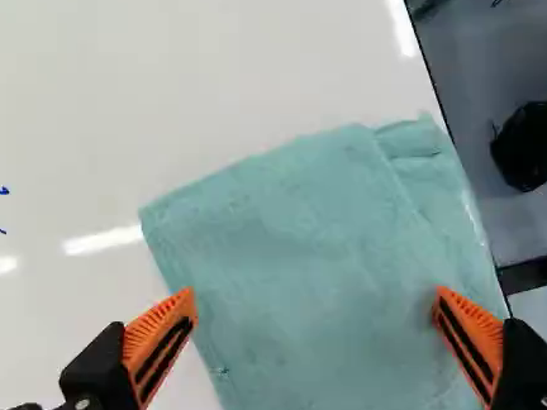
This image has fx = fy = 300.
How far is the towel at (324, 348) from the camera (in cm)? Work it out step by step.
Physical size ~ 19.5 cm
Endpoints: (217, 396), (494, 274)
Apparent size = sqrt((494 - 217)**2 + (396 - 274)**2) = 303 px
Distance from the camera = focal length * physical size / apparent size = 300 * 19.5 / 303 = 19.3 cm
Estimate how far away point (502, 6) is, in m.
1.085
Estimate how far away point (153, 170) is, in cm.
21.7
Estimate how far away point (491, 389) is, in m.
0.121
